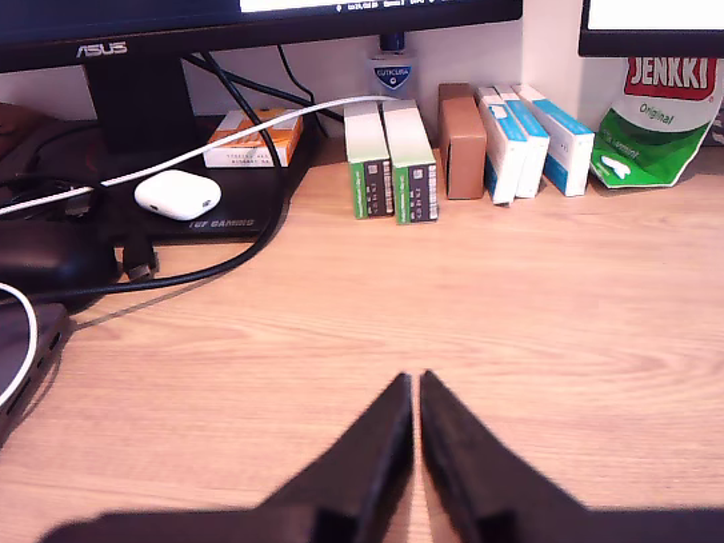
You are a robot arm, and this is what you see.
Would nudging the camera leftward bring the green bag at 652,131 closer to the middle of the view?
No.
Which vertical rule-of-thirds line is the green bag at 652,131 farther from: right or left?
Left.
